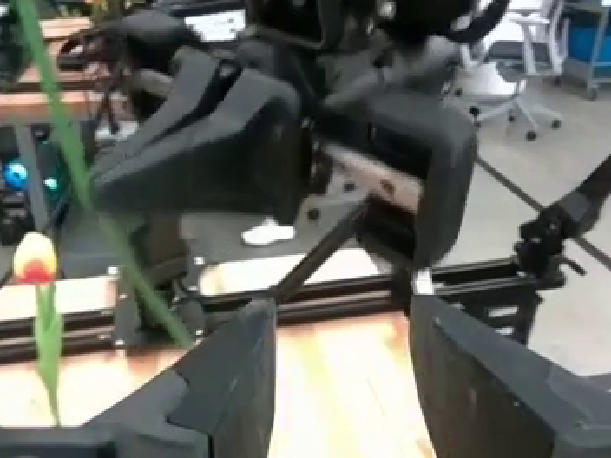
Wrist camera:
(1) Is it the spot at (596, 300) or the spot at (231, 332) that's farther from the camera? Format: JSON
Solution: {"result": "spot at (596, 300)"}
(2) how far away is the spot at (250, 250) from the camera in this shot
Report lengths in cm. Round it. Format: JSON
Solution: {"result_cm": 260}
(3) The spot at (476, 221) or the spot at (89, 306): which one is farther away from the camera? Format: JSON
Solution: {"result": "spot at (476, 221)"}
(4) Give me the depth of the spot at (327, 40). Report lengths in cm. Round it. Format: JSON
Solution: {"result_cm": 23}
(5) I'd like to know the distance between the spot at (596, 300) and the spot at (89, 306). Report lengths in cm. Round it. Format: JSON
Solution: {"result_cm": 219}
